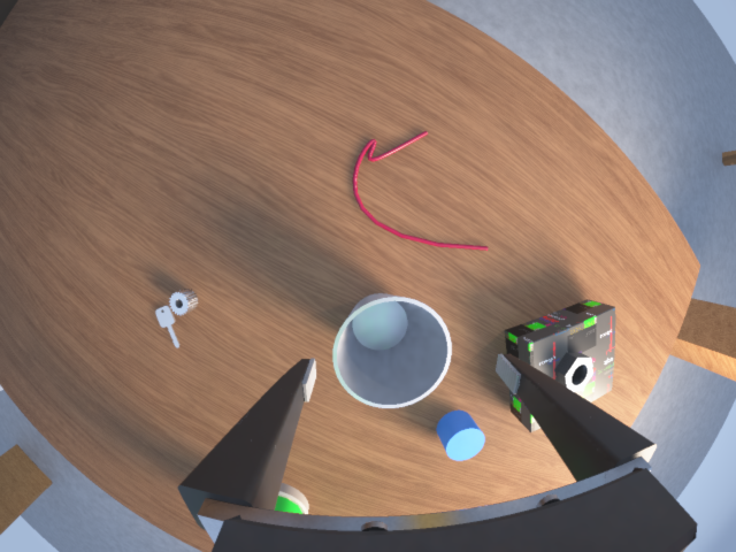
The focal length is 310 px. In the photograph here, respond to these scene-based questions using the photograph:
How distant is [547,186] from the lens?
0.31 m

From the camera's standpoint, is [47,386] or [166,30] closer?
[166,30]

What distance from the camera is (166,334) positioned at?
0.30 m

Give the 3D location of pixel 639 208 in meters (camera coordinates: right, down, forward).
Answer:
(0.406, -0.101, 0.329)

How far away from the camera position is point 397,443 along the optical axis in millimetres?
336

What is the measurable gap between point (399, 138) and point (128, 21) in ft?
1.50

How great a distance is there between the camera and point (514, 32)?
95.5 cm

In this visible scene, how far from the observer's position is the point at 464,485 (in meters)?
0.35

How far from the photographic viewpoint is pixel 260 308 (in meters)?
0.31

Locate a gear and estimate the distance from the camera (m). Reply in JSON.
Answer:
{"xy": [188, 300], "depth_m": 0.277}

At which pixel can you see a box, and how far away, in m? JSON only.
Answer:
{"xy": [560, 338], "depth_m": 0.278}

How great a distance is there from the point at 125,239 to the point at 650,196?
28.81 inches

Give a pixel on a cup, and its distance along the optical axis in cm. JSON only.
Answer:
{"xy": [391, 351], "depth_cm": 31.0}

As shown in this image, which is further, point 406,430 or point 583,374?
point 406,430

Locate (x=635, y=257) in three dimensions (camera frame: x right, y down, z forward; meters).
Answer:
(0.394, -0.028, 0.336)

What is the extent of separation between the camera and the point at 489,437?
1.134 ft

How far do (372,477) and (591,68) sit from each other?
180.4cm

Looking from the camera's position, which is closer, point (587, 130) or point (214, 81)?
point (214, 81)

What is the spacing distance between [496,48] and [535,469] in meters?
0.59

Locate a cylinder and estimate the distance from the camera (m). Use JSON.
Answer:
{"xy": [460, 435], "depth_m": 0.295}

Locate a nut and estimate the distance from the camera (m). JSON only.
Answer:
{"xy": [579, 375], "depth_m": 0.276}

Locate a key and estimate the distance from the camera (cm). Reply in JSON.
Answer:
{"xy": [167, 322], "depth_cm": 29.8}

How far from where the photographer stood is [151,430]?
0.31 m
